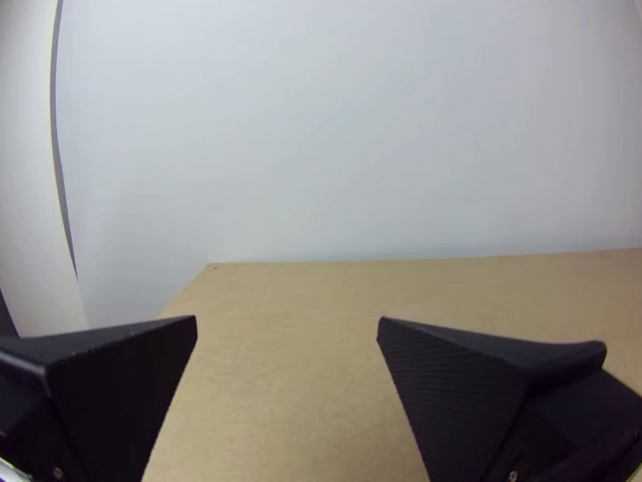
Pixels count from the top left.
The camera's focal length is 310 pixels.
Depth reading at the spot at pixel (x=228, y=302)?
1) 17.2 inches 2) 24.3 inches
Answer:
1)
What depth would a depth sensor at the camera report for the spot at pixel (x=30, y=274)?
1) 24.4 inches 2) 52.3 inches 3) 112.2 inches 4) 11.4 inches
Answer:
1)
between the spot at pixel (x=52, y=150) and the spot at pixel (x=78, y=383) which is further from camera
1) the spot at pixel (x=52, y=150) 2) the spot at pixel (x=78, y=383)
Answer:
1)
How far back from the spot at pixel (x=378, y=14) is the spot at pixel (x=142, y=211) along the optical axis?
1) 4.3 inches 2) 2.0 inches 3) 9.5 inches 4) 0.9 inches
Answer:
1)
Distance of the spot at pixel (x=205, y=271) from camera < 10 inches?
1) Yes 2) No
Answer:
2)
